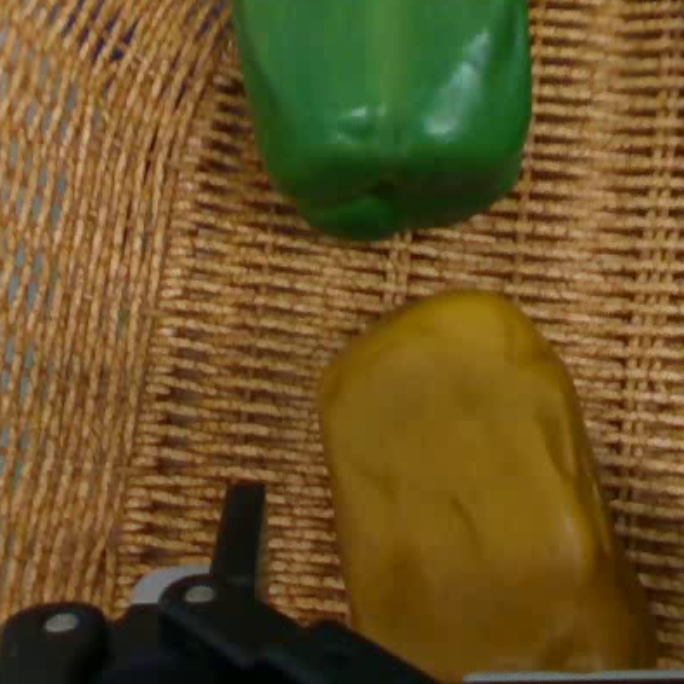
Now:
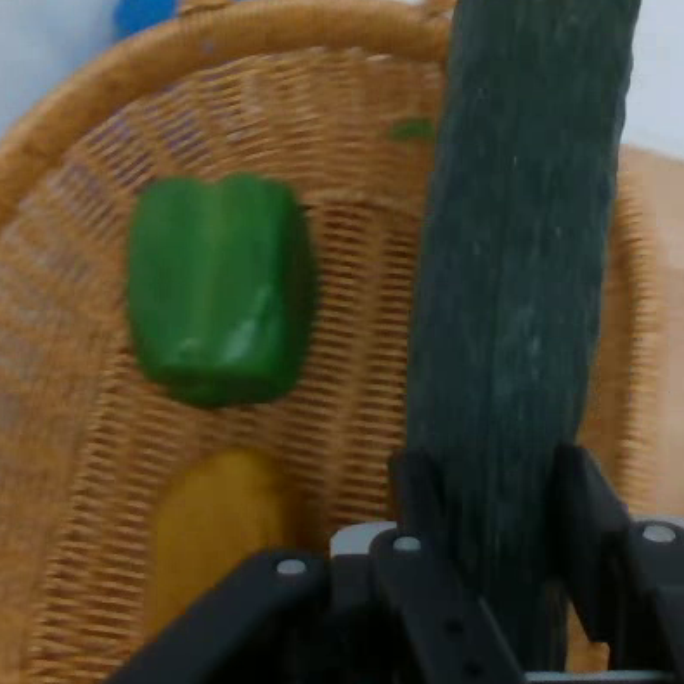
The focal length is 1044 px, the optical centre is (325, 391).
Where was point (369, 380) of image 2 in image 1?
[620, 172]
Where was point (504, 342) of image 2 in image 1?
out of view
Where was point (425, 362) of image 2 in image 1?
moved
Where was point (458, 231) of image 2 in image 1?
out of view
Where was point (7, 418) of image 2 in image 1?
[38, 285]
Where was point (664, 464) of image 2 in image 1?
out of view
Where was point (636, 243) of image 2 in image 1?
out of view
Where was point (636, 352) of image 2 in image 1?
out of view
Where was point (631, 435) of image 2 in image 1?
out of view
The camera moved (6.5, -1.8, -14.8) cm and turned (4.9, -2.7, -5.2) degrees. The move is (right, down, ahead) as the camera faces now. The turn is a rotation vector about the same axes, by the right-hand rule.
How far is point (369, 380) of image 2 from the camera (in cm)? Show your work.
Same point in image 1: (620, 172)
Lens distortion: small
Without the rotation = (620, 172) rotated by (-4.9, 2.7, 5.2) degrees = (684, 291)
Disparity in x = 684 - 369 = 315 px
Pixels from centre = 684 - 325 = 359 px
Depth = (focal length * move right - pixels from centre * move ahead) / disparity = (1044 * 6.5 - 359 * (-14.8)) / 315 = (6786 - (-5313.2)) / 315 = 12099.2 / 315 = 38.4 cm
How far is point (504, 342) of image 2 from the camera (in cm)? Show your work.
Same point in image 1: out of view, so can't triangulate
Depth by eye ~ 18.7 cm
